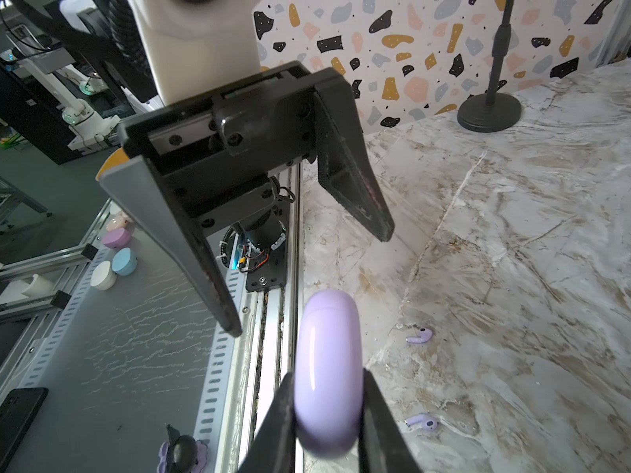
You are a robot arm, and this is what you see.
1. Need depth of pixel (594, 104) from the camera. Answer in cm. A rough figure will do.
47 centimetres.
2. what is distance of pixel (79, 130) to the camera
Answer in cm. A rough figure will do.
102 centimetres.
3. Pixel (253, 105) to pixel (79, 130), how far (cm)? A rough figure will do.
126 centimetres.
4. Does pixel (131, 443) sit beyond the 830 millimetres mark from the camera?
No.
